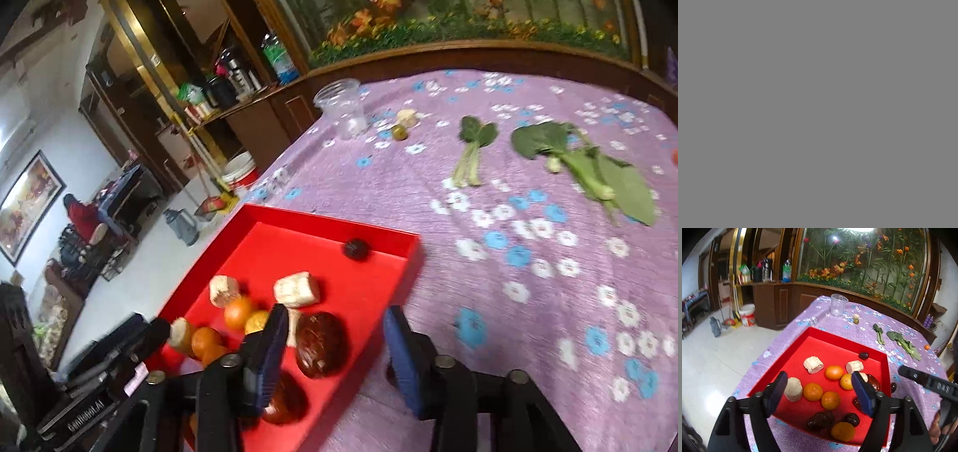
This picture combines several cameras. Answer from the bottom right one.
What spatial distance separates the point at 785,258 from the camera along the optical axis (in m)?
1.073

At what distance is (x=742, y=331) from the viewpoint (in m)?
1.408

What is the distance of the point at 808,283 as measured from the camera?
3.912 ft

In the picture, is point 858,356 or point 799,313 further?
point 799,313

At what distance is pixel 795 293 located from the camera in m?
1.296

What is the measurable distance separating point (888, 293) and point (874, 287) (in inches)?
8.85

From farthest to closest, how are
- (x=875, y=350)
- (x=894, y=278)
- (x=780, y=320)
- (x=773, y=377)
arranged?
(x=780, y=320) > (x=894, y=278) > (x=875, y=350) > (x=773, y=377)

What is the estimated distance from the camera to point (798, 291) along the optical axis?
49.70 inches

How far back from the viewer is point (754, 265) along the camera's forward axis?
120.3 centimetres

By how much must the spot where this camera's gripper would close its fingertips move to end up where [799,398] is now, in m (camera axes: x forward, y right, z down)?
(0.025, -0.033, 0.055)

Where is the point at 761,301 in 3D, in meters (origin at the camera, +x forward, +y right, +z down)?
(1.269, -0.834, -0.615)

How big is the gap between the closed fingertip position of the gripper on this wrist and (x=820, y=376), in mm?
88

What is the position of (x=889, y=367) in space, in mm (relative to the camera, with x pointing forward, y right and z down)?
(255, 203, 69)

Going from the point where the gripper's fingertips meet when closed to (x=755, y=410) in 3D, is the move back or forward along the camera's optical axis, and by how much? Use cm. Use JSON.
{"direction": "back", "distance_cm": 8.1}

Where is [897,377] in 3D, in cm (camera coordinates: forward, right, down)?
(22.8, 21.8, 9.4)

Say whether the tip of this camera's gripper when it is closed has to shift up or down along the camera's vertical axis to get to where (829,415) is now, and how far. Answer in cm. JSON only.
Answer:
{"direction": "down", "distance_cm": 7.2}

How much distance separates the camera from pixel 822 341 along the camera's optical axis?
29.9 centimetres

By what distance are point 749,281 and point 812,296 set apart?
1.044 meters

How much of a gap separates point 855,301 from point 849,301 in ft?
0.253

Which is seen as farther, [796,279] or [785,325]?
[785,325]

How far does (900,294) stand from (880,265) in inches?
19.48

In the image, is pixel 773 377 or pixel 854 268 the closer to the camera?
pixel 773 377

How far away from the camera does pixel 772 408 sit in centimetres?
6.4

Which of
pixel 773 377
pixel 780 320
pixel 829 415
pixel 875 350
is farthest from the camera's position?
pixel 780 320

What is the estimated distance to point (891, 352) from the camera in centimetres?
30.9

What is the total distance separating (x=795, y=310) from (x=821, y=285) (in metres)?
0.519

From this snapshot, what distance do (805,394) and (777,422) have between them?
71 millimetres
